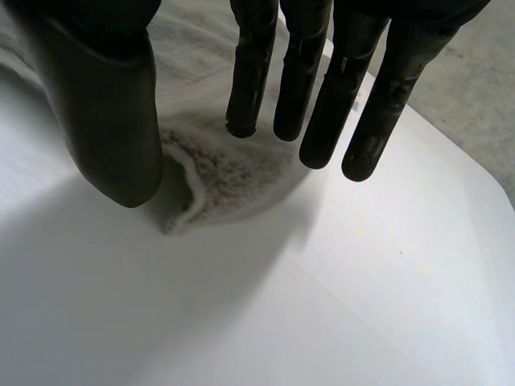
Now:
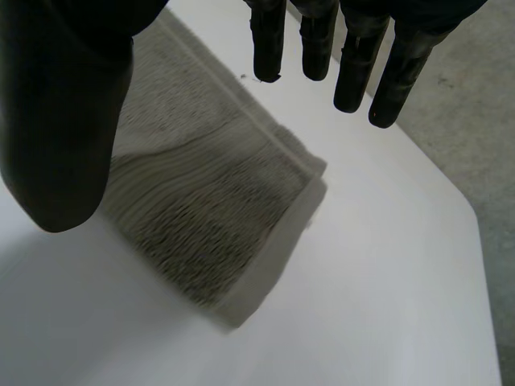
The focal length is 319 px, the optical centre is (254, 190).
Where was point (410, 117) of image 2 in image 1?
[420, 93]
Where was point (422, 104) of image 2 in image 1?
[431, 80]
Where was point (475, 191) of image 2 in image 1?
[499, 164]
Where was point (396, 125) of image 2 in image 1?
[406, 104]
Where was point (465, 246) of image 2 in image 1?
[505, 218]
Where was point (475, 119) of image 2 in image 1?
[490, 87]
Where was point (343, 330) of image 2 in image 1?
[417, 313]
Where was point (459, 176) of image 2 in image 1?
[479, 150]
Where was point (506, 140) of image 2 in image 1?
out of view
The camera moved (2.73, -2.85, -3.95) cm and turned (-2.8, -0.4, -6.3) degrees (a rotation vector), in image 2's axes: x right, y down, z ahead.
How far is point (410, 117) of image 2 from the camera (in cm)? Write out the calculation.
Match in image 1: (420, 93)
Lens distortion: small
Corrected for the turn = (420, 93) rotated by (2.8, 0.4, 6.3) degrees = (436, 95)
Parallax in x = 436 − 410 = 26 px
Pixels from centre = 436 − 254 = 182 px
Depth = (focal length × move right − pixels from centre × move ahead) / parallax = (319 × 2.73 − 182 × (-3.95)) / 26 = (870.87 − (-718.9)) / 26 = 1589.77 / 26 = 61.1 cm
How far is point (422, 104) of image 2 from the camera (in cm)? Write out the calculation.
Match in image 1: (431, 80)
Lens distortion: small
Corrected for the turn = (431, 80) rotated by (2.8, 0.4, 6.3) degrees = (449, 83)
Parallax in x = 449 − 422 = 27 px
Pixels from centre = 449 − 254 = 195 px
Depth = (focal length × move right − pixels from centre × move ahead) / parallax = (319 × 2.73 − 195 × (-3.95)) / 27 = (870.87 − (-770.25)) / 27 = 1641.12 / 27 = 60.8 cm
